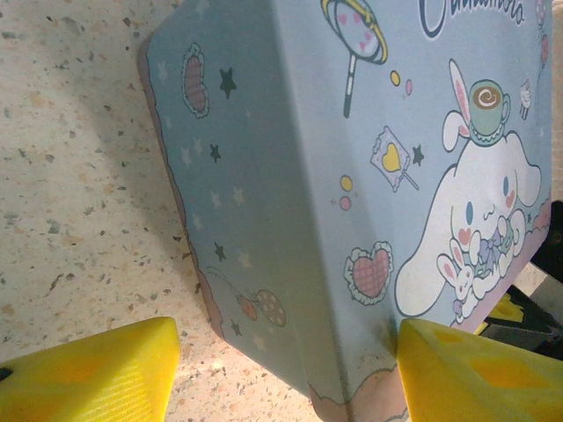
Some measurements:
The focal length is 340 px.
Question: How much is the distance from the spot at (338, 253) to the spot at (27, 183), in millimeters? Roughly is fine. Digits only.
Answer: 91

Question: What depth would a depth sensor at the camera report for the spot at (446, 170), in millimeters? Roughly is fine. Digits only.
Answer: 101

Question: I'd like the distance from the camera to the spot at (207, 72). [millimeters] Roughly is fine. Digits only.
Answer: 81

